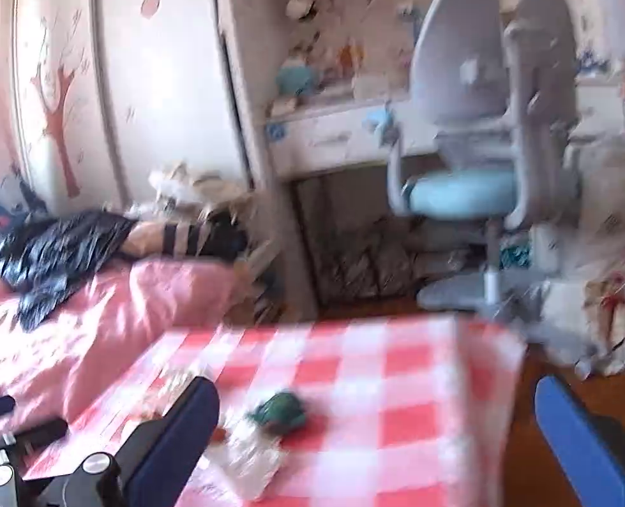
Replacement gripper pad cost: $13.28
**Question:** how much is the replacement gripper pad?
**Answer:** The replacement gripper pad costs $13.28.

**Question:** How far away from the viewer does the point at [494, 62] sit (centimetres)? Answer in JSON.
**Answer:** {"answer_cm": 55.8}

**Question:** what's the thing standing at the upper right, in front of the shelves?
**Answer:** It's a swivel desk chair with a grey back and a light blue seat.

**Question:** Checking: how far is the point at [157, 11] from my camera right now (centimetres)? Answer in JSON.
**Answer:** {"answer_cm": 116.8}

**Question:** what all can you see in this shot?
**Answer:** A checked cloth with a crumpled green item and some wrappers on it, a swivel chair, a cluttered desk, a bed with stuff piled on it, and a wardrobe.

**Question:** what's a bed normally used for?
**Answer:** sleeping or resting

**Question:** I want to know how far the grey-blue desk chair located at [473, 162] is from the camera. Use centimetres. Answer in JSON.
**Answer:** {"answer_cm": 71.1}

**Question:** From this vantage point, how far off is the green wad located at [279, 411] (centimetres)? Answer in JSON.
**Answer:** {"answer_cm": 35.7}

